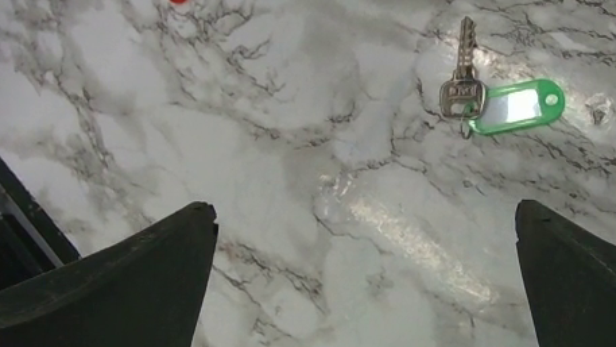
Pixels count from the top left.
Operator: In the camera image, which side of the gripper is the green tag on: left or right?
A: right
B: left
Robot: A: right
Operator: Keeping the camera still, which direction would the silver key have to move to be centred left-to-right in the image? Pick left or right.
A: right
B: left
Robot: B: left
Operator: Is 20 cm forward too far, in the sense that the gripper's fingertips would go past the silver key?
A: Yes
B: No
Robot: A: Yes
